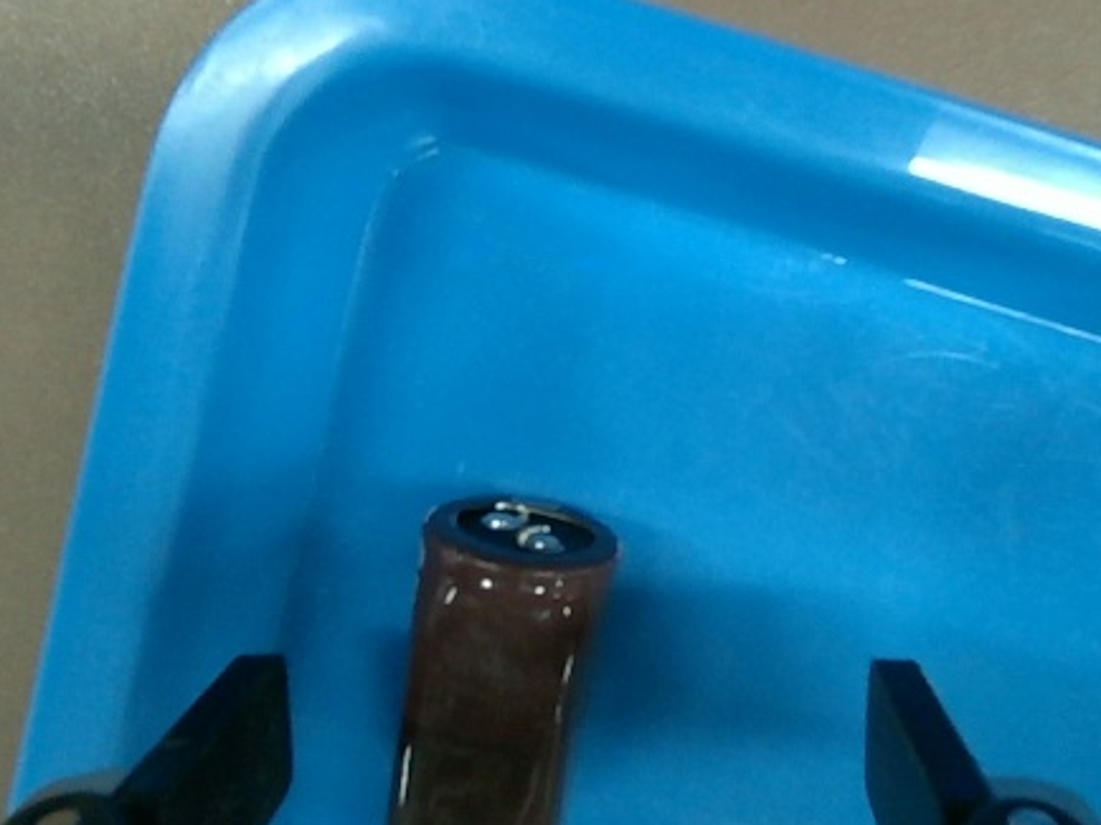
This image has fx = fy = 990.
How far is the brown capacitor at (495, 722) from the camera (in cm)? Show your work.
Real span ≈ 2.3 cm
Edges: (405, 711), (566, 732)
Span in pixels = √((566 − 405)² + (732 − 711)²) = 162 px
Depth = focal length × real span / span in pixels = 990 × 2.3 / 162 = 14.1 cm
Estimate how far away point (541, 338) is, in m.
0.158
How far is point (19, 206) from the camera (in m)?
0.156
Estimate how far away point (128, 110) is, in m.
0.155
